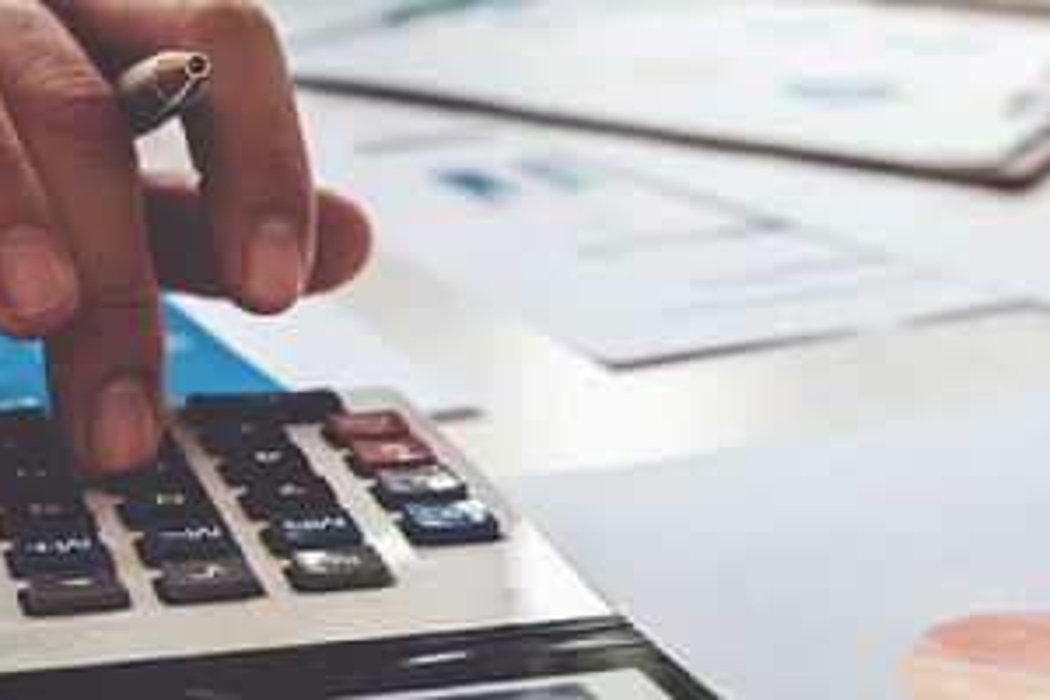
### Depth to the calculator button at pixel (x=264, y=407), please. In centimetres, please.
67 centimetres

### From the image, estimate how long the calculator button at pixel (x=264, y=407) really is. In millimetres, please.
30 millimetres

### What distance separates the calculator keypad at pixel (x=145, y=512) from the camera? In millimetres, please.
608 millimetres

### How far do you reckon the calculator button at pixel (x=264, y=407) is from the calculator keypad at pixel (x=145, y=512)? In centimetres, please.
6 centimetres

